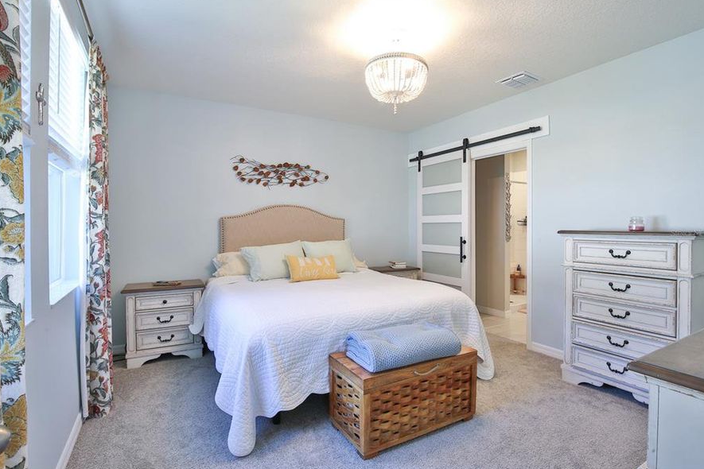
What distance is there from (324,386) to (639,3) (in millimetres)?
2897

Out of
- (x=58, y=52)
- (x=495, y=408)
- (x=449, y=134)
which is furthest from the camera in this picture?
(x=449, y=134)

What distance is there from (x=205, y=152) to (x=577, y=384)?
385 centimetres

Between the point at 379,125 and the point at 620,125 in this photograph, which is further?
the point at 379,125

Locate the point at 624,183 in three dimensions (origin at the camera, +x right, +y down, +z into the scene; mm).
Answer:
(2104, -398, 2830)

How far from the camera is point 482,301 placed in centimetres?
509

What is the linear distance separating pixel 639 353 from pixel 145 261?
4.01 m

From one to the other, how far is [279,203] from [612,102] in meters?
3.20

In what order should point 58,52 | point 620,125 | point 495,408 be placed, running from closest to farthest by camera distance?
point 58,52 < point 495,408 < point 620,125

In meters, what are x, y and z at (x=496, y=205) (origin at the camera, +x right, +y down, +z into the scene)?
(1.96, -0.39, 4.96)

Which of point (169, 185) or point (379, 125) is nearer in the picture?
point (169, 185)

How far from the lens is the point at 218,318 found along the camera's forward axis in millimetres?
2567

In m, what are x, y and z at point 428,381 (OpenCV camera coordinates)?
(0.42, 0.81, 2.02)

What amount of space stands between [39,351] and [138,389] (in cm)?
139

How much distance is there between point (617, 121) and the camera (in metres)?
2.87

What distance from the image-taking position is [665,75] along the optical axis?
103 inches

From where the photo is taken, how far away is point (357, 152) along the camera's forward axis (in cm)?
464

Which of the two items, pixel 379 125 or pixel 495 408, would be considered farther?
pixel 379 125

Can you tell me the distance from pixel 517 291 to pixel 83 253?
644 cm

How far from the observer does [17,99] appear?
91 cm

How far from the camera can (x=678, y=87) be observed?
2.55 metres

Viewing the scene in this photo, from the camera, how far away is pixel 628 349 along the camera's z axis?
7.98 ft

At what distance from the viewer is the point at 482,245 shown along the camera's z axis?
5.06 meters
